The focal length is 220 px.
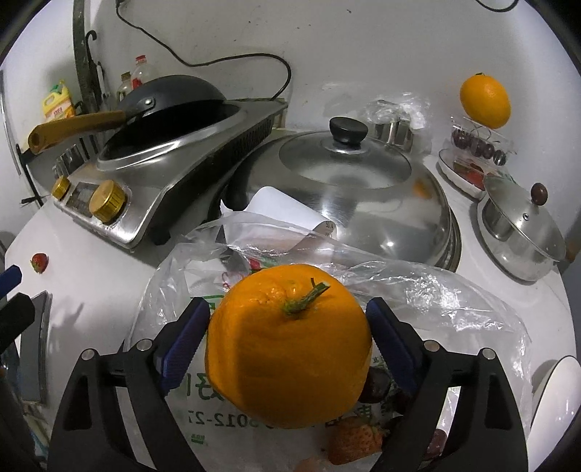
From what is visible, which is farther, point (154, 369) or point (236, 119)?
point (236, 119)

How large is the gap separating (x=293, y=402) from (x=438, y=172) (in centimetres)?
43.7

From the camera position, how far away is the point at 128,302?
0.585ft

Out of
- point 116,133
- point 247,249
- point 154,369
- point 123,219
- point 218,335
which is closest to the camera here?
point 154,369

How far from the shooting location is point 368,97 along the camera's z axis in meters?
0.387

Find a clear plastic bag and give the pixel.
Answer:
(417, 290)

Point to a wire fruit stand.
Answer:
[476,145]

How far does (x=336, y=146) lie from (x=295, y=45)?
348mm

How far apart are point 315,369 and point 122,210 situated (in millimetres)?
202

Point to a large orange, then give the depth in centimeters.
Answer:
(286,348), 7.8 centimeters

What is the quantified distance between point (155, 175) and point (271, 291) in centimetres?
18.4

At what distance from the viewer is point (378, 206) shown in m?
0.189

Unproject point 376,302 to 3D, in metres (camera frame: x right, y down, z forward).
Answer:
(0.043, 0.032, 0.100)

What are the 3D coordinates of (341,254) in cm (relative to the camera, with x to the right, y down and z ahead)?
(3.4, 1.1, 13.8)

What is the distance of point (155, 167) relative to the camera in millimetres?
208

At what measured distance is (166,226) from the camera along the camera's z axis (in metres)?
0.221

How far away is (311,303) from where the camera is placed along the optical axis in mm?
89

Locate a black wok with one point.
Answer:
(174,97)

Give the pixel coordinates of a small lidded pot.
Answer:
(519, 232)

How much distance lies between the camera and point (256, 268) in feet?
0.461

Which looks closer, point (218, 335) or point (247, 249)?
point (218, 335)

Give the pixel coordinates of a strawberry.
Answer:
[354, 440]

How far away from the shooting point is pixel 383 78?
13.56 inches
